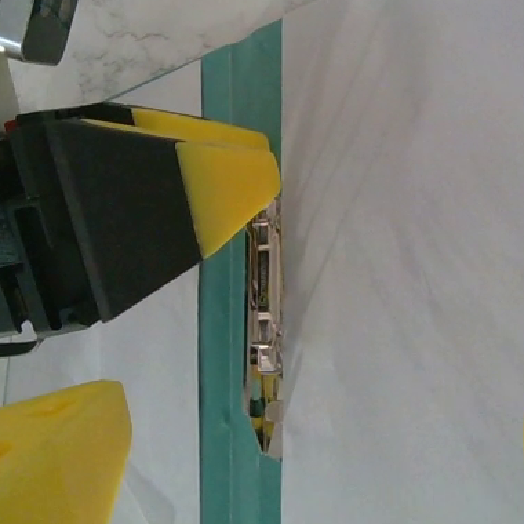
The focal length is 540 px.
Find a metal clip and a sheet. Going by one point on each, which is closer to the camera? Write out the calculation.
Metal clip: at (262, 308), depth ≈ 23.1 cm
Sheet: at (504, 213), depth ≈ 18.4 cm
Comparison: 18.4 < 23.1
Closer: sheet
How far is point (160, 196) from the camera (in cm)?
15.4
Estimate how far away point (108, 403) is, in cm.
8.6
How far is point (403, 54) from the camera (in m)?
0.221
